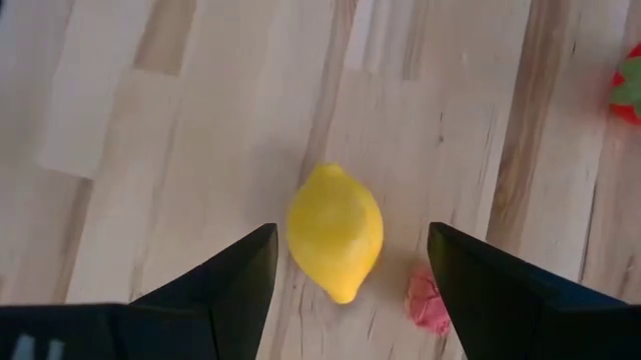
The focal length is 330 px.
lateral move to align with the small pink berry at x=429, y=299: Right by 3 cm.
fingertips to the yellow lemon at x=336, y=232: 2 cm.
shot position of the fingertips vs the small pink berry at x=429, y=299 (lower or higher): Higher.
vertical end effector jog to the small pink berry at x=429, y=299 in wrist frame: Down by 4 cm.
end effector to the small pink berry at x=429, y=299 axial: 2 cm.
